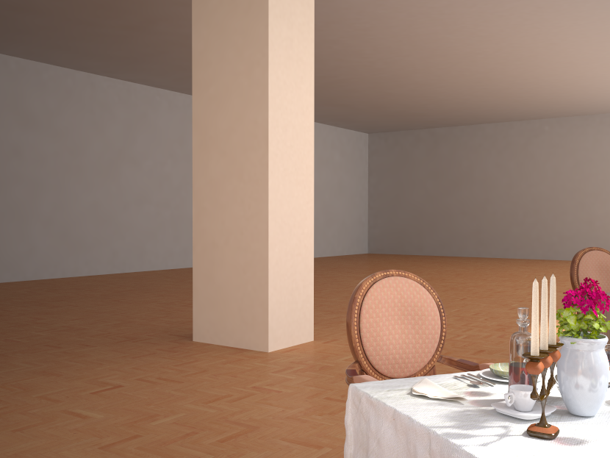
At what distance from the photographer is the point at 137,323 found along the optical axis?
7051 mm

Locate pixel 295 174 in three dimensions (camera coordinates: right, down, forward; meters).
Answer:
(-0.08, -0.48, 5.76)

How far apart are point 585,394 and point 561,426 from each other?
93 mm

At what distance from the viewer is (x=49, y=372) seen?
4.78 meters

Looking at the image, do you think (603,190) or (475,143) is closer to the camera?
(603,190)

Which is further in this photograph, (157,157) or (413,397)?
(157,157)

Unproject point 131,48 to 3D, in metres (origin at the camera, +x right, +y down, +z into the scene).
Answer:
(-2.93, -3.05, 11.15)

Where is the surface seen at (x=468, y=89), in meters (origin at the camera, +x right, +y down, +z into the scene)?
(3.61, -3.08, 14.31)

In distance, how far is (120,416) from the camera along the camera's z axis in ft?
12.1

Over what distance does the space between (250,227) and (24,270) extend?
789 cm

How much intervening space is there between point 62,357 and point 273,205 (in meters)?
2.11

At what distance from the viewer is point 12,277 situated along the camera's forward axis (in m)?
11.8

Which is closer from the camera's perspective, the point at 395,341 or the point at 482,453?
the point at 482,453

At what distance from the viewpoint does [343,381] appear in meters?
4.46

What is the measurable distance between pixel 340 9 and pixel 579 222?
11.7 m

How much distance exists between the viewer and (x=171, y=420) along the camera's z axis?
361 centimetres

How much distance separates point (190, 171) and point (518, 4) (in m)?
8.73

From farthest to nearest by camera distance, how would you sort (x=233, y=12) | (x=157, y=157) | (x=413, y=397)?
(x=157, y=157), (x=233, y=12), (x=413, y=397)

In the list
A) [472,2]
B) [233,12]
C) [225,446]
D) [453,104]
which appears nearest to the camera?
[225,446]

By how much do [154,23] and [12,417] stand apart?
23.9 feet

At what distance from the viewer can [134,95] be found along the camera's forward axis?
45.7 feet

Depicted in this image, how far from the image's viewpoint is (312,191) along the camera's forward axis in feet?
19.6

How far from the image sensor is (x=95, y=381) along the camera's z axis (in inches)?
178
